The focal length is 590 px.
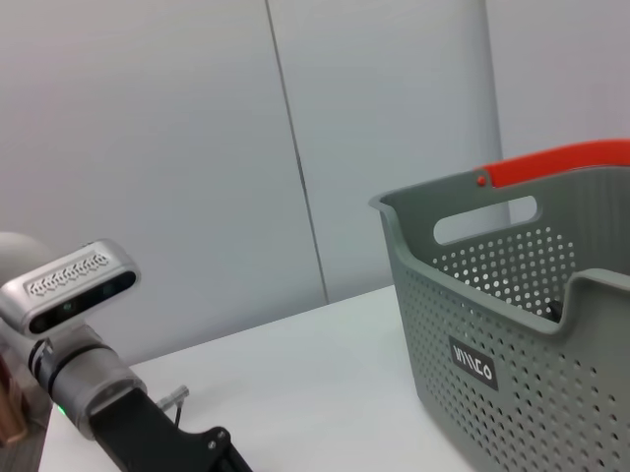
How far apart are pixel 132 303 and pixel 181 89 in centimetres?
29.4

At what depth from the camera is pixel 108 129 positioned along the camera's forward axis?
0.76m

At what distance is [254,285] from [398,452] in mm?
419

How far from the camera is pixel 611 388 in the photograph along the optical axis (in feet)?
0.89

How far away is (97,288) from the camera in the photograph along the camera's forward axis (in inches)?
17.45

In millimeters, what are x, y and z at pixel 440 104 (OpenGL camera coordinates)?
(177, 198, -886)

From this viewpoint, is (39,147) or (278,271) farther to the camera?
(278,271)

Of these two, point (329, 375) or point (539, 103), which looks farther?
point (539, 103)

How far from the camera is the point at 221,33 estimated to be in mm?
777

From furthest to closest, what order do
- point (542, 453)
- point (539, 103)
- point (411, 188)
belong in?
1. point (539, 103)
2. point (411, 188)
3. point (542, 453)

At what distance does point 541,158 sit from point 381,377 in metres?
0.27

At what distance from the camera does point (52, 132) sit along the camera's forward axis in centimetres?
74.2

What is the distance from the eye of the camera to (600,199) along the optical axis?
585 millimetres

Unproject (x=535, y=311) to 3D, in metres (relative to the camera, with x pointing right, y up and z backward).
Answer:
(0.218, -0.075, -0.611)

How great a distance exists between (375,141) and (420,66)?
4.89 inches

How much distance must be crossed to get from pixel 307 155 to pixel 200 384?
34.8cm

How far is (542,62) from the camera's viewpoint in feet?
2.47

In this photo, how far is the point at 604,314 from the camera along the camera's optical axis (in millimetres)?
259

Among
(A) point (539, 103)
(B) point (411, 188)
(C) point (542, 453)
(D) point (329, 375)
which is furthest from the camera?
(A) point (539, 103)

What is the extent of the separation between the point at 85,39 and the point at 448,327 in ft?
1.89

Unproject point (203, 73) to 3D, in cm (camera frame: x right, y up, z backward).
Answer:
(-15.4, 21.5, -78.1)

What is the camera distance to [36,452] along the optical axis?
6.118 feet

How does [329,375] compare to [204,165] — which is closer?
[329,375]
